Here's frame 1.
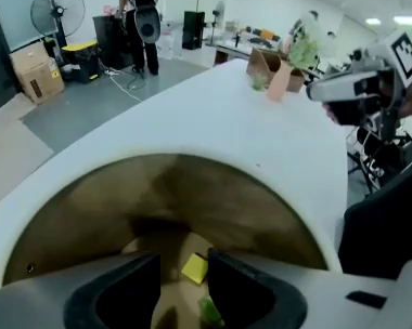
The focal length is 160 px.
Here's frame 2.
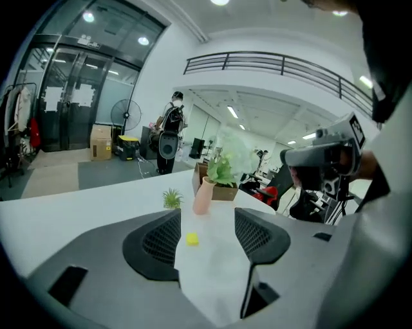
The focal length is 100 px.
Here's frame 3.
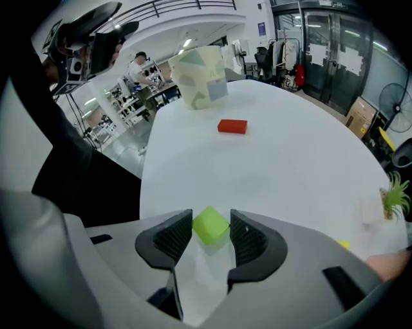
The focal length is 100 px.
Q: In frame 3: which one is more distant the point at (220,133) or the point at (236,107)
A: the point at (236,107)
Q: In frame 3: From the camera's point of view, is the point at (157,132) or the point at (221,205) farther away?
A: the point at (157,132)
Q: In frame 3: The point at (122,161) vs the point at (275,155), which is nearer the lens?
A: the point at (275,155)
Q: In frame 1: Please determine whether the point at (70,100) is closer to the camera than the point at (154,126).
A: nope
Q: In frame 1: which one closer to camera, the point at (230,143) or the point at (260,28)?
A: the point at (230,143)
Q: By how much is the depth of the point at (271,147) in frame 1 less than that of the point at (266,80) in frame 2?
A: 43.4 inches
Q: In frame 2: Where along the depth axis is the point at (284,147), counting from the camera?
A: 176.6 inches
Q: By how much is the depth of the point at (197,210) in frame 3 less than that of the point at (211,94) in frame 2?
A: 121.1 inches
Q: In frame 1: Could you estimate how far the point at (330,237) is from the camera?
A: 10.9 inches
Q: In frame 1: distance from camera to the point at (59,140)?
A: 45.7 inches
